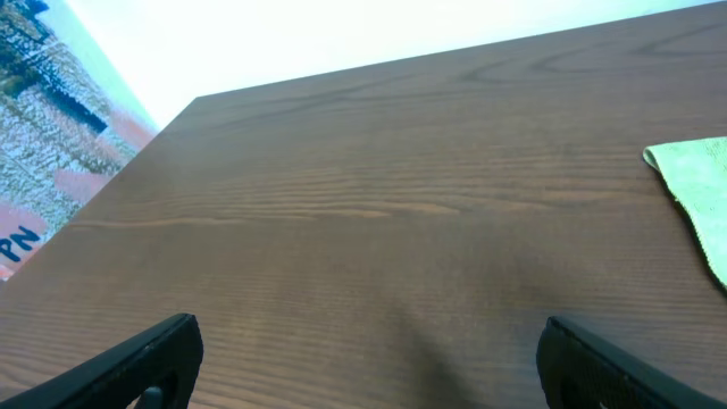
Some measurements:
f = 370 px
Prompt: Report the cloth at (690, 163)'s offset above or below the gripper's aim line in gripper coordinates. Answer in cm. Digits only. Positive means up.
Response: -2.4

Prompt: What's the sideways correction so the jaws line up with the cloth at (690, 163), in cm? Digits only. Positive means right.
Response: +25.3

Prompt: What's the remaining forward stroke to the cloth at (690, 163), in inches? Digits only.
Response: 7.9

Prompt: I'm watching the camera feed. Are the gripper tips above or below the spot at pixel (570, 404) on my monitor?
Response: above

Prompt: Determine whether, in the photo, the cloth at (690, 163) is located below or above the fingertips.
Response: above

